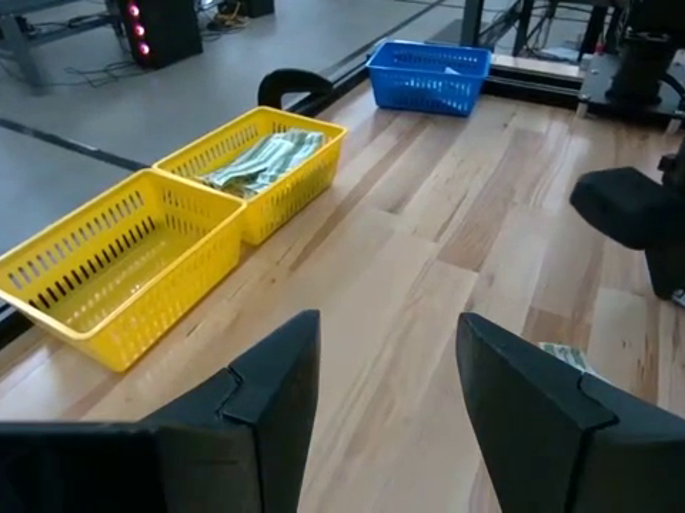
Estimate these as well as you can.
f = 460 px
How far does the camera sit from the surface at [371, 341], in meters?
About 0.325 meters.
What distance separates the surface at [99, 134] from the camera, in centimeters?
About 249.4 centimeters.
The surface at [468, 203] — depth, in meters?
Estimated at 0.459 meters.
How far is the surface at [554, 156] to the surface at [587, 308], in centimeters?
Approximately 24.8 centimeters.
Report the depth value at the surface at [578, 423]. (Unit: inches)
I'd estimate 2.4 inches.
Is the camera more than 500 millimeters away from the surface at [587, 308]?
No.
